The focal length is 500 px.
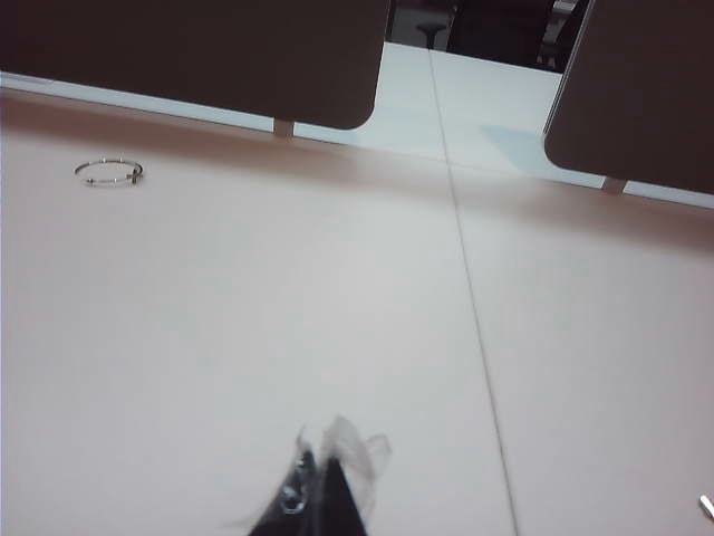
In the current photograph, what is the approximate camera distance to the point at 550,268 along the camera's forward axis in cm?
44.1

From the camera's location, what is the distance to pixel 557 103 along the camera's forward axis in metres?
0.556

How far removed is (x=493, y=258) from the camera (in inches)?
17.38

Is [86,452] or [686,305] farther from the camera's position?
[686,305]

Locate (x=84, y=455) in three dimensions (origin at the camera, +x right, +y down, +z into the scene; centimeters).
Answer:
(-13.3, 8.8, 24.1)

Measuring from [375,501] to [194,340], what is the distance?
0.146 metres

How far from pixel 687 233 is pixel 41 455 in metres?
0.597

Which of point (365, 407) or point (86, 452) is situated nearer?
point (86, 452)

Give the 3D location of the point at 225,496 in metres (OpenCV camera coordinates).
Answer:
(-0.064, 0.104, 0.233)

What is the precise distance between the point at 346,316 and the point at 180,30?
380 mm

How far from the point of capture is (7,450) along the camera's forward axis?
0.775ft

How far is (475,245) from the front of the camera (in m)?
0.456

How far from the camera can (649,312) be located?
407 millimetres

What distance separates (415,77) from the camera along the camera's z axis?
37.55 inches

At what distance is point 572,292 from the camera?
41.4cm

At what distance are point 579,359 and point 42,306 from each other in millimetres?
349

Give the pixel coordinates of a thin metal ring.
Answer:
[109,170]
